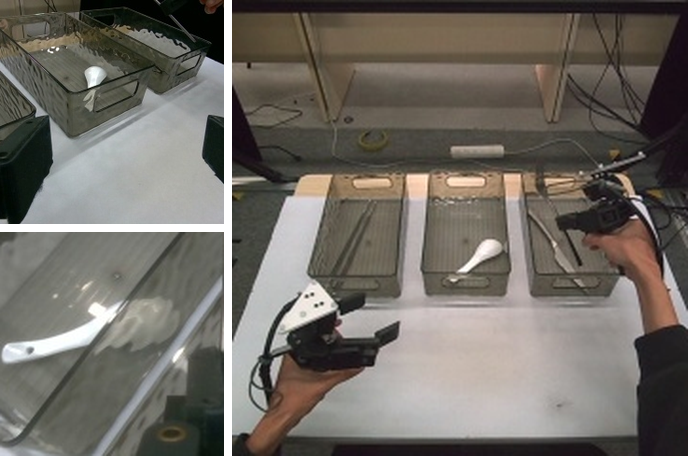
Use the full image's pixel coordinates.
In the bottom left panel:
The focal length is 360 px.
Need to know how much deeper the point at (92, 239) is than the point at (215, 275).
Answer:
~74 millimetres
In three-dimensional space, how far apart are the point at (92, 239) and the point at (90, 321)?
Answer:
~83 millimetres
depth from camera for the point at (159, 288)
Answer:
~209 millimetres
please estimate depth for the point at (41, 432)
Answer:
~192 millimetres
